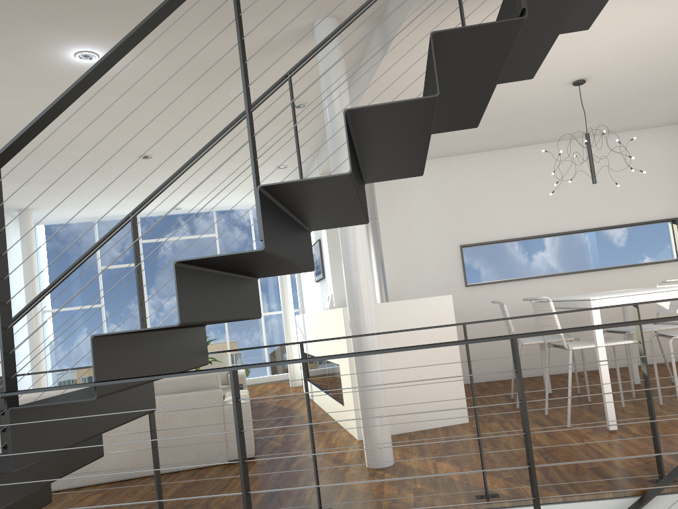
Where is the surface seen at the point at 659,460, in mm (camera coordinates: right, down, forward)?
(1267, 753, 2324)

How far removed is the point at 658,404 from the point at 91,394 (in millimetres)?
3434

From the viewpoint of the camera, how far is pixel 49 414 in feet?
5.68

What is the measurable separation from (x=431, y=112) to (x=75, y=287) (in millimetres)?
7130

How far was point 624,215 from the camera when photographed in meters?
5.55

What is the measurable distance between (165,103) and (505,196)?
325cm

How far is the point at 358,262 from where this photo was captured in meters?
3.08

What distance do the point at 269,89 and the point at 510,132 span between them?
3.27 m

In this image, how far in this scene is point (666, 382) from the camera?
4.45m

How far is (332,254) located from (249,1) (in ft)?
10.3

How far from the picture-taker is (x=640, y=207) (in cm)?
554

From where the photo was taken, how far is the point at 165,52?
3362 mm

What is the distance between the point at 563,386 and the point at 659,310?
0.95 metres

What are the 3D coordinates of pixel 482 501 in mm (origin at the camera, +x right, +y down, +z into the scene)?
(572, 922, 2341)

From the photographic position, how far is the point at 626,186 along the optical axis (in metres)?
5.56

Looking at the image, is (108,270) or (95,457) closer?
(95,457)

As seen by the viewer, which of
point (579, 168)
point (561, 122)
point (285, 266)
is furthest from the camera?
point (579, 168)

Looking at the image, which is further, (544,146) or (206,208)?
(206,208)

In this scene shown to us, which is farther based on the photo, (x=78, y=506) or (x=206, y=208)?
(x=206, y=208)

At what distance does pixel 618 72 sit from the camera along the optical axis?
13.0ft

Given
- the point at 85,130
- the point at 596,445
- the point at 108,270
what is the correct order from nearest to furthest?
the point at 596,445 < the point at 85,130 < the point at 108,270

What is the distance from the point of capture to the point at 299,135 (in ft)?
17.0

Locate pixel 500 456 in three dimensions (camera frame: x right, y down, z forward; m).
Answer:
(0.81, 0.94, 2.95)
